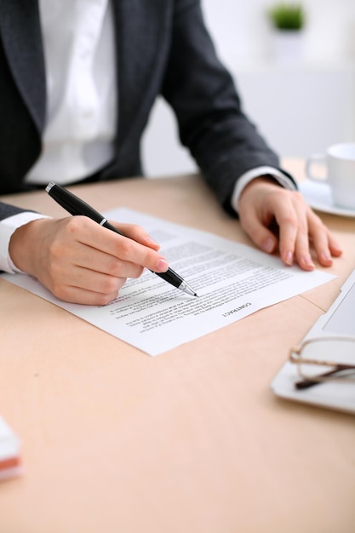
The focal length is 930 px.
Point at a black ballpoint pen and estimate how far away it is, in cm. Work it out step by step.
Pixel: (100, 220)
Edges: (48, 186), (196, 295)
Size in the image = √((196 - 48)² + (295 - 186)²) = 184 px
Actual size ≈ 13.0 cm
Depth = focal length · actual size / size in the image = 930 · 13.0 / 184 = 65.7 cm
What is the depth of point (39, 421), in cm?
52.3
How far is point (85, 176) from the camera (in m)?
0.978
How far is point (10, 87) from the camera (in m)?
0.850
